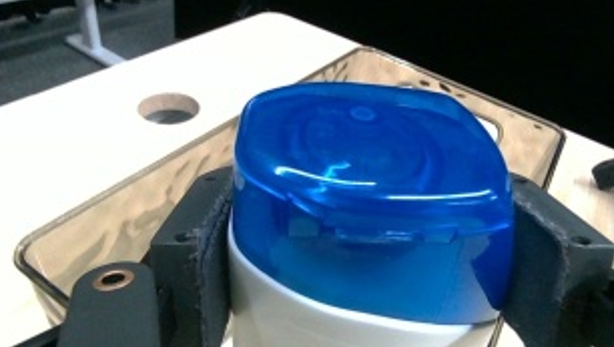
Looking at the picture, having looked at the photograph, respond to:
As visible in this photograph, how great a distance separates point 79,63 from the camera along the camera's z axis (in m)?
1.621

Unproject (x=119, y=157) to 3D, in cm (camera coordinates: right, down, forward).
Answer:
(-13.1, -1.1, 31.0)

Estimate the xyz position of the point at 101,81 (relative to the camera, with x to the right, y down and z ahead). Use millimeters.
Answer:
(-176, -79, 377)

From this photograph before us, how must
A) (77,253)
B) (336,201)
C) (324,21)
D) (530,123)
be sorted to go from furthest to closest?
(324,21) > (530,123) > (77,253) > (336,201)

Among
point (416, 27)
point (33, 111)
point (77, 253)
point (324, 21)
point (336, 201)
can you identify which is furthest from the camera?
point (324, 21)

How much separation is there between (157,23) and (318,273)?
6.824ft

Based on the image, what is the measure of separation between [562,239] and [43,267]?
0.170 m

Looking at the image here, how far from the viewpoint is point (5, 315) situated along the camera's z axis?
8.39 inches

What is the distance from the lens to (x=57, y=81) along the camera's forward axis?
1515 mm

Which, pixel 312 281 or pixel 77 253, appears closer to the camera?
pixel 312 281

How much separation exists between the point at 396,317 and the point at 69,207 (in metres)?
0.254

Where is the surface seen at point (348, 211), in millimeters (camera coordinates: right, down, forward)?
(6, 6, 66)

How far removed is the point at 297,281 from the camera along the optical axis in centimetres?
7.1

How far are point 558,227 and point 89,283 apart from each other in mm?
76

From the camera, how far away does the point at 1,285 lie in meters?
0.225

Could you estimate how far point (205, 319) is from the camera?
0.244ft

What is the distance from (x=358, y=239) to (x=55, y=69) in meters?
1.796

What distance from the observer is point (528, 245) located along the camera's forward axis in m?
0.078

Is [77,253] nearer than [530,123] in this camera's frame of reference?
Yes

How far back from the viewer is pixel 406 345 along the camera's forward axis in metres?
0.074

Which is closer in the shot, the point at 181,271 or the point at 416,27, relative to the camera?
the point at 181,271

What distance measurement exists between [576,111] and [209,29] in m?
1.151

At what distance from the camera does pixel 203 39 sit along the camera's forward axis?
0.461 m
